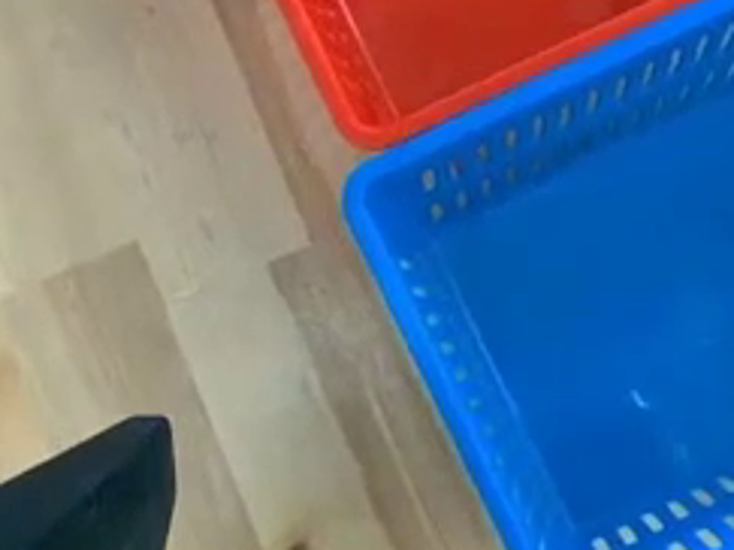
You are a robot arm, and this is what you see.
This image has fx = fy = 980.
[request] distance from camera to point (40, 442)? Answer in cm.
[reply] Around 27.2 cm.
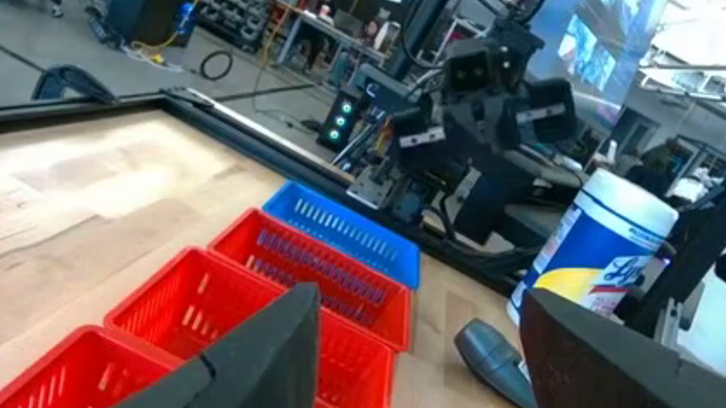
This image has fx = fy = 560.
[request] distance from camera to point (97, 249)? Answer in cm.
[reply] Around 37.4 cm.
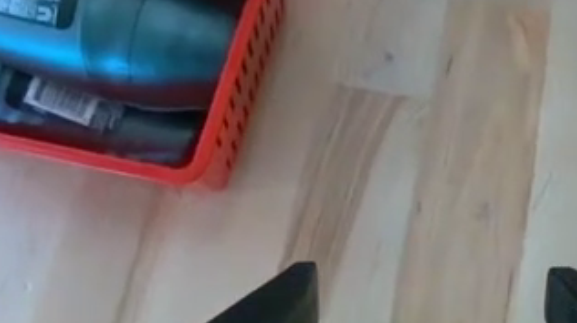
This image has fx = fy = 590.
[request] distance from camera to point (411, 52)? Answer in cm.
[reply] Around 26.6 cm.
